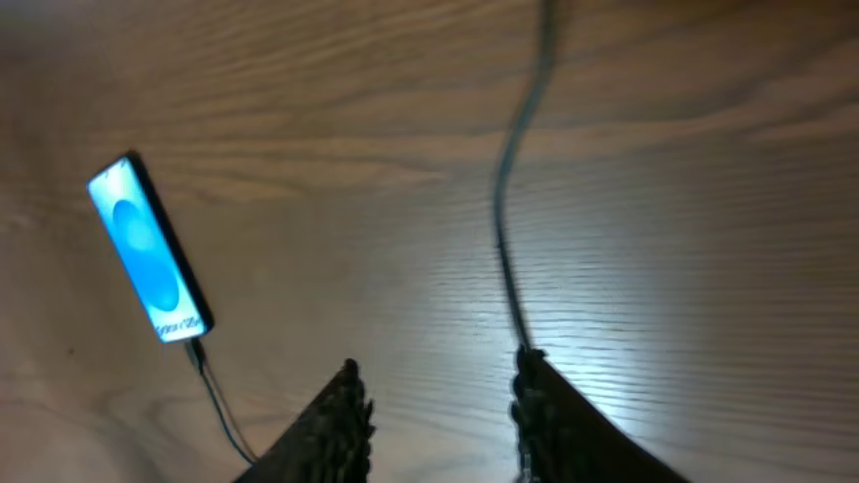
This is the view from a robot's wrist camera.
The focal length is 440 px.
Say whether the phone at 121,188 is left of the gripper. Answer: Yes.
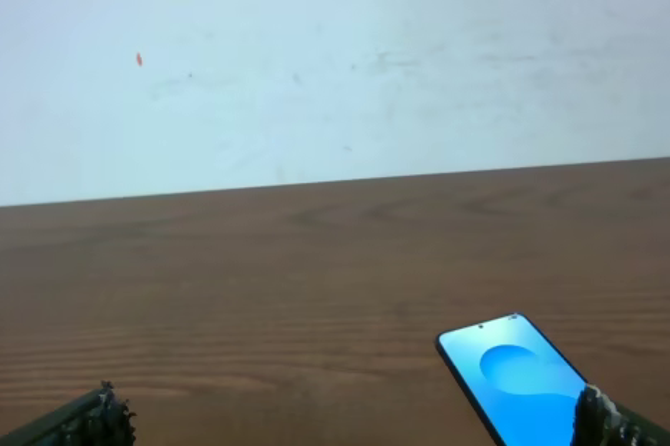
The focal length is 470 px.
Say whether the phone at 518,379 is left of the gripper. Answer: No.
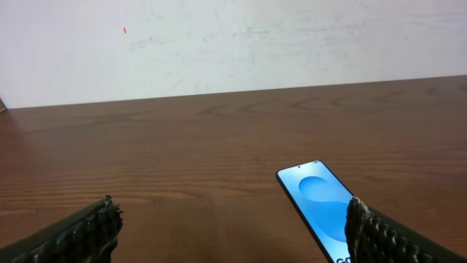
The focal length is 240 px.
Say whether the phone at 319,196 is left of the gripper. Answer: No.
